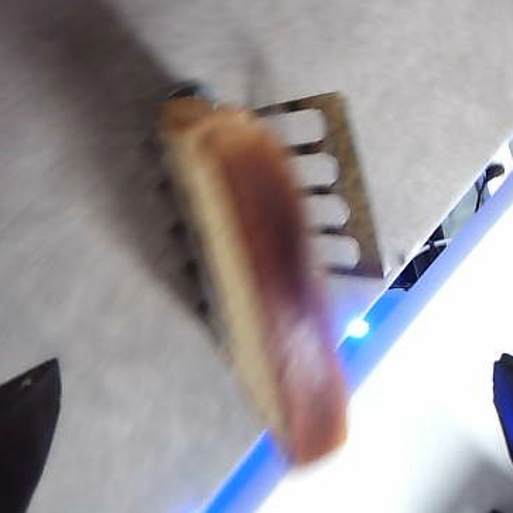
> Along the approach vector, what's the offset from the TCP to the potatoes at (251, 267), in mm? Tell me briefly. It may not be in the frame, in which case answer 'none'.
none
